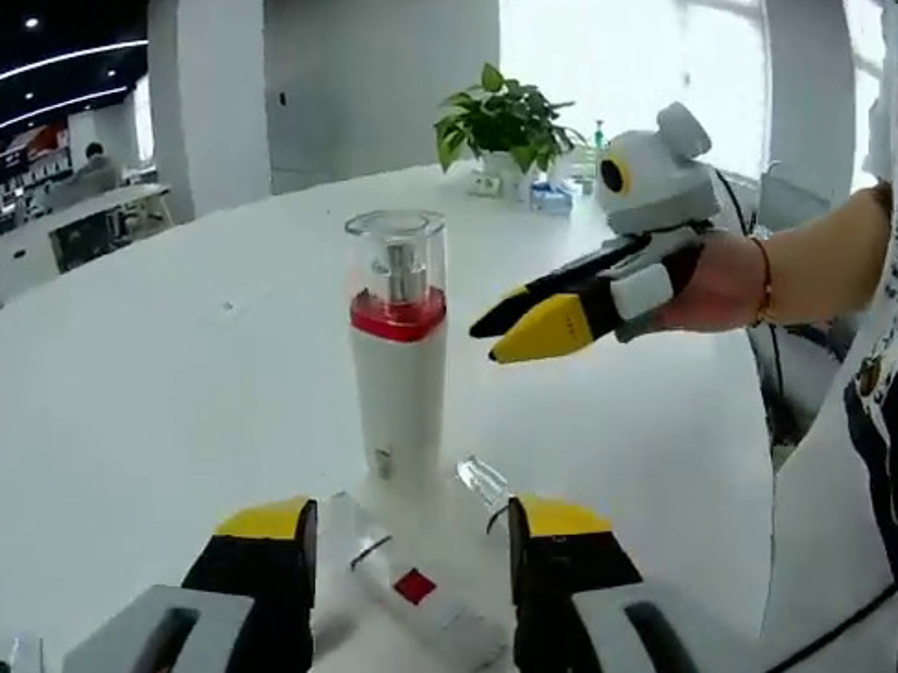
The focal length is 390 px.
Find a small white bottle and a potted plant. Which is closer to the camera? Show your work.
Small white bottle: pixel (399, 271), depth ≈ 16.3 cm
Potted plant: pixel (502, 118), depth ≈ 89.6 cm
Compare the depths: 16.3 < 89.6
Closer to the camera: small white bottle
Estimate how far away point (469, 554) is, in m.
0.190
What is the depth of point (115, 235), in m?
2.260
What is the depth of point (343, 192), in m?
1.078
